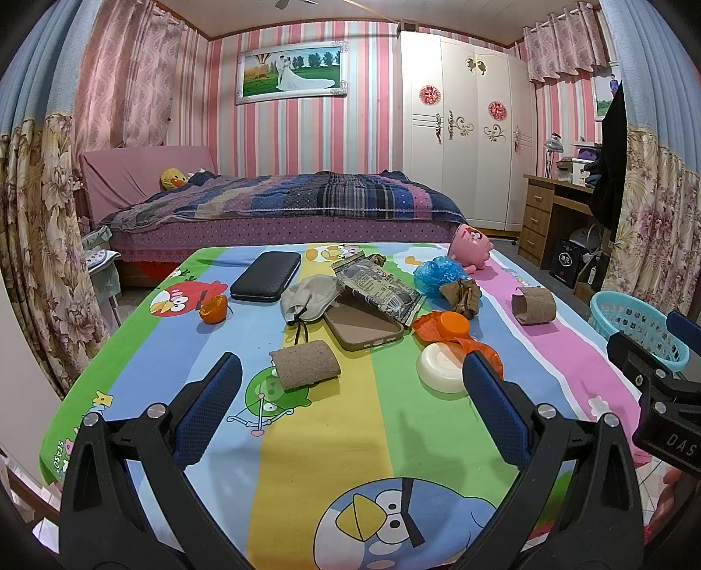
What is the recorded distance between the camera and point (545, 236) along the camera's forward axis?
1754mm

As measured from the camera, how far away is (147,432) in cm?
5.0

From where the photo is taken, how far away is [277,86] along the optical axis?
8.279ft

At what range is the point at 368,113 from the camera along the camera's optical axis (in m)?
2.71

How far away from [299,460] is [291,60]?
11.733 ft

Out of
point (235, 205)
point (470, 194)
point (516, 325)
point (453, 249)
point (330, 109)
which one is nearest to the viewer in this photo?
point (516, 325)

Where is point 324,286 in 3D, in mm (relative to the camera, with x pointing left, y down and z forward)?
(35, 9, 359)

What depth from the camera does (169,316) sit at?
326mm

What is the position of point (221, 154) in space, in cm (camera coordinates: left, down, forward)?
(161.0, -155.9, 285.0)

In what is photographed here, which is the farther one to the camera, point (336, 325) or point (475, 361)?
point (336, 325)

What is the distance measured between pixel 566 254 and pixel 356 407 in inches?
84.34

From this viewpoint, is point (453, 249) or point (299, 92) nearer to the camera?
point (453, 249)

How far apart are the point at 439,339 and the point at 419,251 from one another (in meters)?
0.30

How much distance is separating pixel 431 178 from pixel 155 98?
282.4 centimetres

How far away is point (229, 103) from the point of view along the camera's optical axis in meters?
2.58

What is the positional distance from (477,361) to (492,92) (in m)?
3.12

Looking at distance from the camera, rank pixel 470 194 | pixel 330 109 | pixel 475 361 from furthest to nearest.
pixel 330 109
pixel 470 194
pixel 475 361

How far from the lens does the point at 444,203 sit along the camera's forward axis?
1216 mm

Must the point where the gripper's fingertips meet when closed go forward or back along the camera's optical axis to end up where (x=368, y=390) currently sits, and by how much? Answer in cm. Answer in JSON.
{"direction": "forward", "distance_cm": 10.2}

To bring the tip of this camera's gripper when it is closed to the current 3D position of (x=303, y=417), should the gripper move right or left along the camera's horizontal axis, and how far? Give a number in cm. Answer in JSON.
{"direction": "left", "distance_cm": 3.9}

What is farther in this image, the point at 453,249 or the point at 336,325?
the point at 453,249

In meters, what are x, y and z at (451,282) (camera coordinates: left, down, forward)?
(-0.136, 0.005, 0.345)

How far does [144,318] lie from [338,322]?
11.51 inches

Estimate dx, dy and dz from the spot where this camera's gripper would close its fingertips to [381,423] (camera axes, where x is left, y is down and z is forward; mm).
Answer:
(-25, 83, 67)

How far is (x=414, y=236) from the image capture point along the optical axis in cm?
122.3

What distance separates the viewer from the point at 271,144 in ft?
9.34

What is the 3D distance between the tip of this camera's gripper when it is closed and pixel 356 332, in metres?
0.18
